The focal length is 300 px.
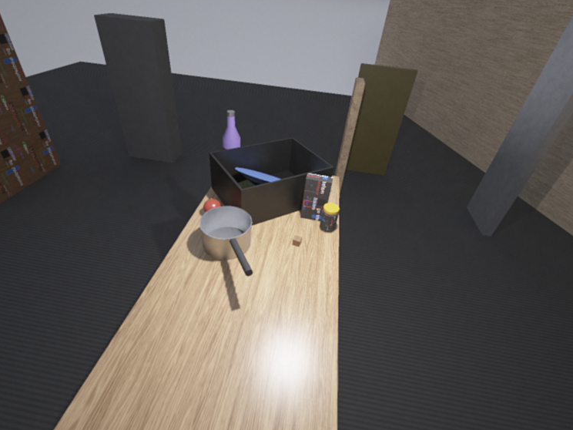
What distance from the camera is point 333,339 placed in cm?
80.4

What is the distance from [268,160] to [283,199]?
1.012ft

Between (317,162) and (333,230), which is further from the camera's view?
(317,162)

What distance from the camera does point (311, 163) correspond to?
1304 millimetres

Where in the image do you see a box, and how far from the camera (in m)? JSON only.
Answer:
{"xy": [316, 196], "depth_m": 1.122}

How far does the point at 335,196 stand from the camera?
52.62 inches

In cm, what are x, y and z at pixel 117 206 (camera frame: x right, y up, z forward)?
(-129.3, 6.3, 229.5)

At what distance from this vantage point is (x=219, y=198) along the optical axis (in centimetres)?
124.1

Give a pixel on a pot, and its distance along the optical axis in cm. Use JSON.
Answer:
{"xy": [227, 227], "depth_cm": 110.6}

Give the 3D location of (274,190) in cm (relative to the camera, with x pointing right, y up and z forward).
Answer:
(-4.4, 8.8, 109.2)

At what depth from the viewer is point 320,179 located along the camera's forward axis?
1087 millimetres

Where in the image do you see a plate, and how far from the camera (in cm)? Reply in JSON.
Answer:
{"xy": [258, 175], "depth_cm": 132.5}

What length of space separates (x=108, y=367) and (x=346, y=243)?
67.97 inches

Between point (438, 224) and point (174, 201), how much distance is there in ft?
7.023

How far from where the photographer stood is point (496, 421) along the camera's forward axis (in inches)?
53.88

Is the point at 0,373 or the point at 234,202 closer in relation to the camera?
the point at 234,202

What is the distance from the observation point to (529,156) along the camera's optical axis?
6.631 feet

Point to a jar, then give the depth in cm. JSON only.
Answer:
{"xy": [329, 217], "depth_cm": 109.3}

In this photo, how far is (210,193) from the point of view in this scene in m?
1.276

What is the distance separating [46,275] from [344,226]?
1.958m

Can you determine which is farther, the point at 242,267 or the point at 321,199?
the point at 321,199
